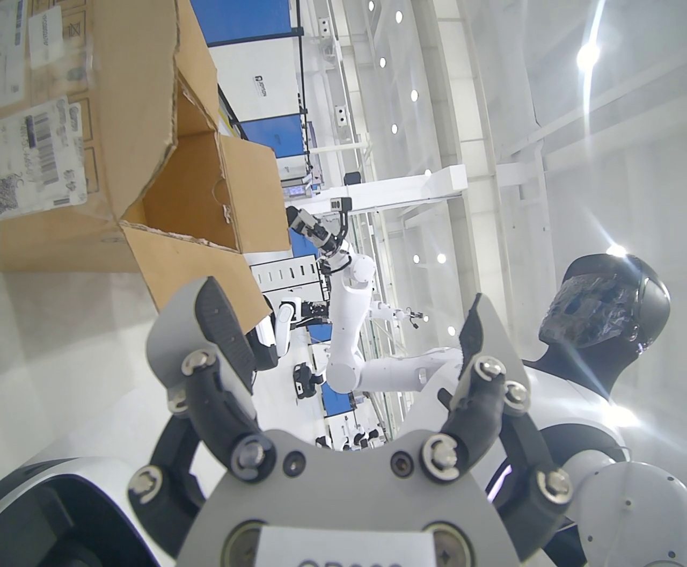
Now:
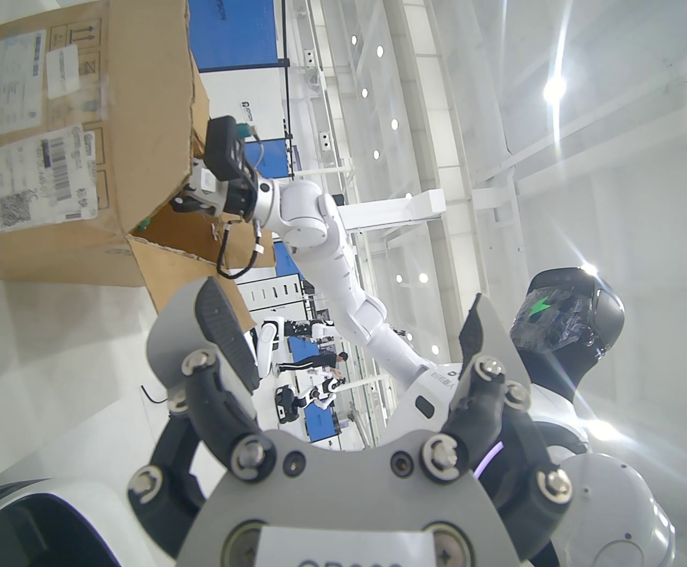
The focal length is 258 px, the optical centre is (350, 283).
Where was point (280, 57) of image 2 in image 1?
[293, 26]
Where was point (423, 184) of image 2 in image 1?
[443, 159]
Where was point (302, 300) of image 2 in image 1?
[319, 281]
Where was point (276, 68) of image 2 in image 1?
[289, 39]
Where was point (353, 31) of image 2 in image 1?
out of view
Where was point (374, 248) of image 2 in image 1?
[391, 227]
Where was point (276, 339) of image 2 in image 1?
[293, 319]
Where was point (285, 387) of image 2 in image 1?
[303, 365]
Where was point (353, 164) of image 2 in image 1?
[370, 139]
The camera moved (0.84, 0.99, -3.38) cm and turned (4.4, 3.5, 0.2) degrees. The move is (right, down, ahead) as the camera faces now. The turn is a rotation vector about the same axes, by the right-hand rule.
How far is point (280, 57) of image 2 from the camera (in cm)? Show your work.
Same point in image 1: (293, 26)
Lens distortion: too large to triangulate
Depth by eye ≈ 242.6 cm
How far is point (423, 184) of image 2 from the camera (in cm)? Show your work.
Same point in image 1: (443, 159)
Lens distortion: small
With the camera's turn undone = (443, 159) rotated by (-4.4, -3.5, -0.2) degrees = (422, 184)
Disparity in x = 422 − 423 = -1 px, too small to triangulate
Depth by eye ≈ 559.6 cm
